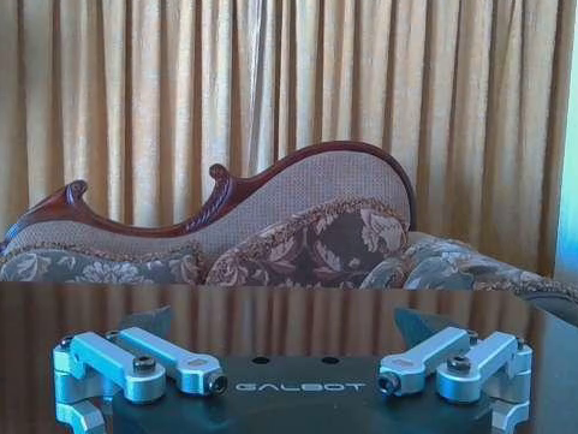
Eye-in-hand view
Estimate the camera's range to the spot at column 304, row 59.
239.1 centimetres.

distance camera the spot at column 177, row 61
230.3 centimetres.

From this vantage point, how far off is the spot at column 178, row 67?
230.6 centimetres.

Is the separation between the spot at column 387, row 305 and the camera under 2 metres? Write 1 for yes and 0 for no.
1

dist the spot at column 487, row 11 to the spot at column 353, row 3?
69.4 centimetres.

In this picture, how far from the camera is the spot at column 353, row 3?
239.3 centimetres.

